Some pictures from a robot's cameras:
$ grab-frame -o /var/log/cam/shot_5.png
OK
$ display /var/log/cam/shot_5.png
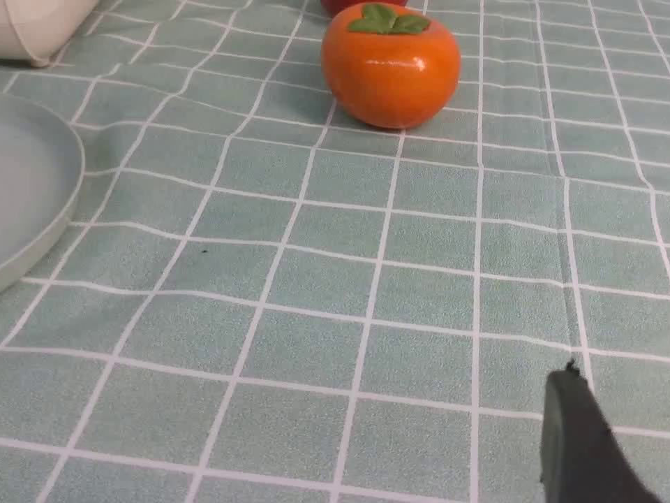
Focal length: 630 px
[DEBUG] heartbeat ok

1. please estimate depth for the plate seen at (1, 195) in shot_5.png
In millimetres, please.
333 millimetres
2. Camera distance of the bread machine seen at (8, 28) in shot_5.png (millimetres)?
396 millimetres
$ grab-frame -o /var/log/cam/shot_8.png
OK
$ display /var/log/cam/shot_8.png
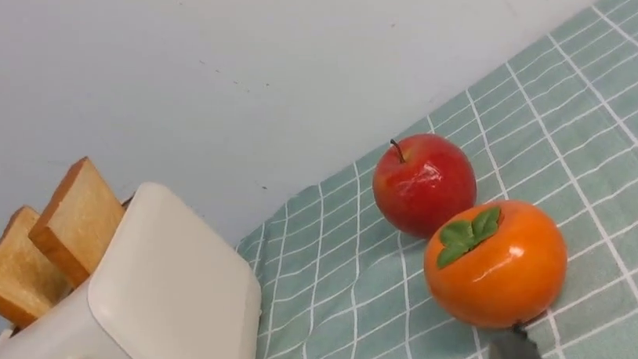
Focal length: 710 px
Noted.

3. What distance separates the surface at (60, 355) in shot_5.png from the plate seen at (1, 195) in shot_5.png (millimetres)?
114 millimetres
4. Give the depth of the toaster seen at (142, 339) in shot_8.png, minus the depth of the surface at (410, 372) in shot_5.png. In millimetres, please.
209 millimetres
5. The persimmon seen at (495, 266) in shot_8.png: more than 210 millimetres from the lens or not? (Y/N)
Y
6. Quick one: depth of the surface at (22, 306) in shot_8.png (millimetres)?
513 millimetres
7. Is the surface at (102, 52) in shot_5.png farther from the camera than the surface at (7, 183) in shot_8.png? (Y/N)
N
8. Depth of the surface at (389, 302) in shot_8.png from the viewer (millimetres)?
535 millimetres
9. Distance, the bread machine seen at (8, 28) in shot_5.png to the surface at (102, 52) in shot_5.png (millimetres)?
66 millimetres
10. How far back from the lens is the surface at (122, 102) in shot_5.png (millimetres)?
397 millimetres
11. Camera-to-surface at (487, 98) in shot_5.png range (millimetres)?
424 millimetres
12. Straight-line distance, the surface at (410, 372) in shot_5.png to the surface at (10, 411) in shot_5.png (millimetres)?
149 millimetres
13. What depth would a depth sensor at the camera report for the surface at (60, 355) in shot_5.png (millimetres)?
262 millimetres
